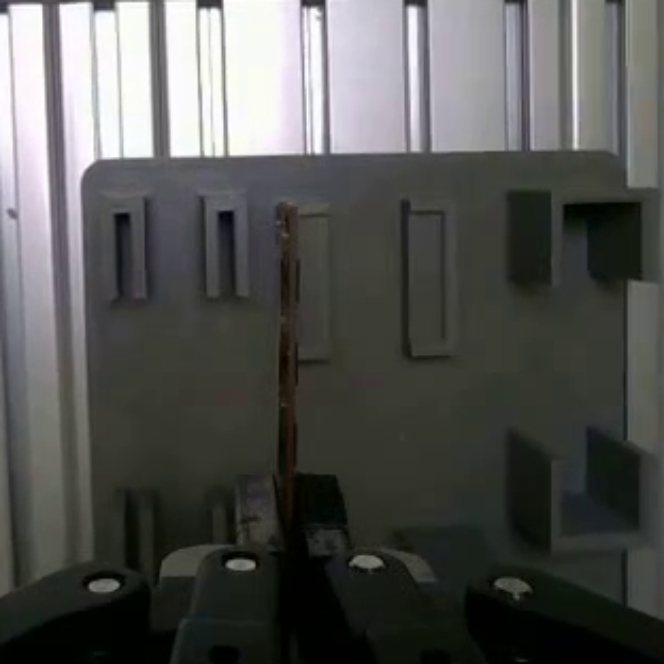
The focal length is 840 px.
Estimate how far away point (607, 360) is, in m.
0.325
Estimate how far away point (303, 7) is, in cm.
32.1
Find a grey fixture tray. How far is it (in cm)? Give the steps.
Pixel: (460, 309)
Edges: (90, 373), (624, 373)
Span in the image = 624 - 90 = 534 px
Actual span ≈ 20.6 cm
Depth = focal length × actual span / span in the image = 840 × 20.6 / 534 = 32.4 cm
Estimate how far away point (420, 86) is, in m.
0.322
